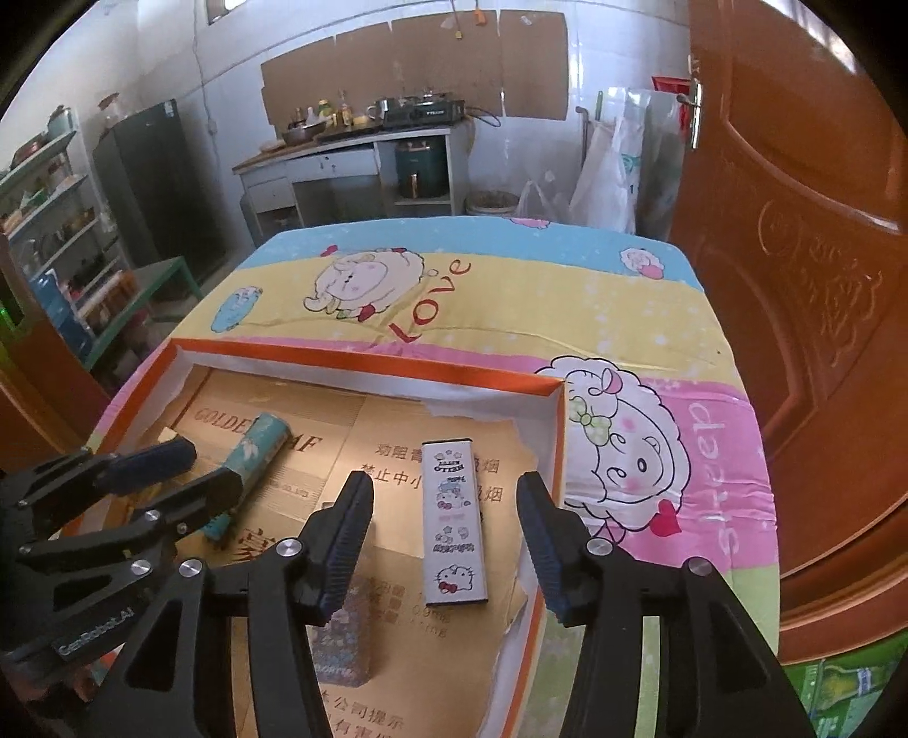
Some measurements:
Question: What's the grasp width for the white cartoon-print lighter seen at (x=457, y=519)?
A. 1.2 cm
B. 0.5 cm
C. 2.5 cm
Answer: C

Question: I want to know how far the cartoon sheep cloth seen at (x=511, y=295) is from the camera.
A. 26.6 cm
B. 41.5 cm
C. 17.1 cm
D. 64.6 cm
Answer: A

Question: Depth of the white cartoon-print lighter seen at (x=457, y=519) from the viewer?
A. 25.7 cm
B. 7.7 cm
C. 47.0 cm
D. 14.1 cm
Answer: D

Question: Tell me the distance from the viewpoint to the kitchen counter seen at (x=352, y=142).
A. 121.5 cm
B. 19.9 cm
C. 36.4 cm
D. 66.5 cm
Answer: A

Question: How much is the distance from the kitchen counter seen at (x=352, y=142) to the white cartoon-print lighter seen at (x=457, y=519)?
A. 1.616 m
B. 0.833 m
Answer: A

